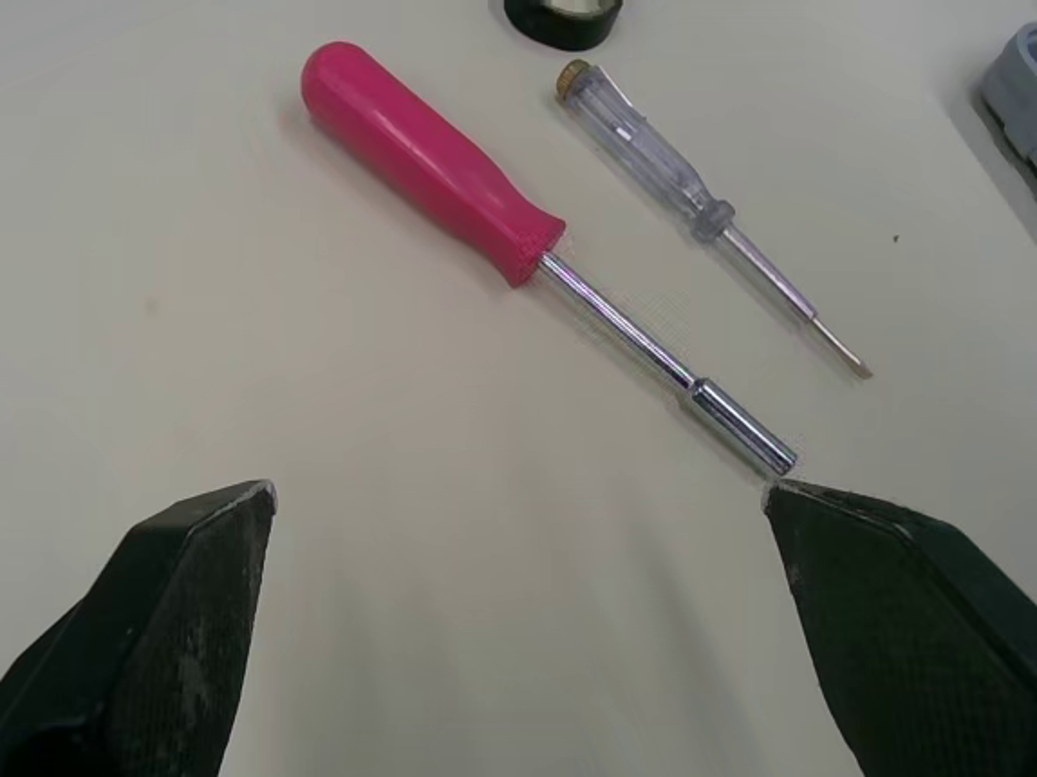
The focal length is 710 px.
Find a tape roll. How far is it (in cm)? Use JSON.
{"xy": [573, 26], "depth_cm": 23.4}
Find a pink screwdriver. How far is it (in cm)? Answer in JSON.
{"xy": [356, 100], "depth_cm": 19.1}
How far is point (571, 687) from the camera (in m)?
0.167
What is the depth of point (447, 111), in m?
0.225
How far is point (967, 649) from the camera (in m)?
0.063
